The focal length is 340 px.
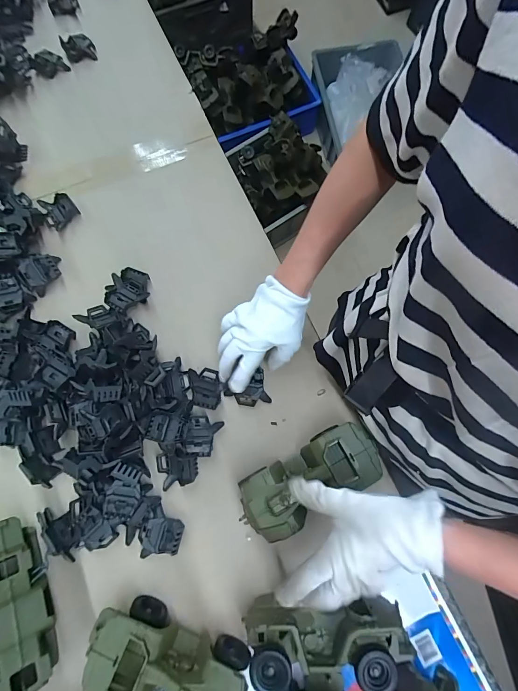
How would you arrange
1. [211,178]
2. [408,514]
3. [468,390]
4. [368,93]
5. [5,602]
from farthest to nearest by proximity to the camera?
1. [368,93]
2. [211,178]
3. [5,602]
4. [408,514]
5. [468,390]

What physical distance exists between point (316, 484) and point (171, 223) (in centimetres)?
47.3

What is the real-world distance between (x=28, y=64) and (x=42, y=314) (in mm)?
487

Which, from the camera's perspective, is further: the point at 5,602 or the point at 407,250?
the point at 5,602

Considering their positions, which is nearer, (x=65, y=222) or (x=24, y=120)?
(x=65, y=222)

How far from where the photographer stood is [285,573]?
17.76 inches

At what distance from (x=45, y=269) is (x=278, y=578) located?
21.86 inches

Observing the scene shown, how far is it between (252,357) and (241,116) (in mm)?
1164

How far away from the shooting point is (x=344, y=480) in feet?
1.435

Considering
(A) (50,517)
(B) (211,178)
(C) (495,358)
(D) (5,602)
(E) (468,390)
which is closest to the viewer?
(C) (495,358)

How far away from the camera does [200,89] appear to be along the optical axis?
1.210m

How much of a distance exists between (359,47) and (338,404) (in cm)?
148.3

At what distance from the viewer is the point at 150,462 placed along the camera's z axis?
0.480 m

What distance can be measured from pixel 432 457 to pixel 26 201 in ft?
2.319

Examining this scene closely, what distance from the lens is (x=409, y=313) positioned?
26.2 cm

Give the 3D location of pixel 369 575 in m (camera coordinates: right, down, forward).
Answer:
(0.103, 0.213, 0.318)

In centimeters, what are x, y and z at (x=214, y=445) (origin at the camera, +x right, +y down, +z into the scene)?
(-6.1, 13.9, 47.9)

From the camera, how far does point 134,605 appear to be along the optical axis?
0.428 m

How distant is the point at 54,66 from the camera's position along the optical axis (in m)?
0.631

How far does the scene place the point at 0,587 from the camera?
15.44 inches

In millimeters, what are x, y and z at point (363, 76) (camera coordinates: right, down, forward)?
(408, -1046, 1339)

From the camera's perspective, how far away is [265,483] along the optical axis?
0.418 meters

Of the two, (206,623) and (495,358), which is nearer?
(495,358)
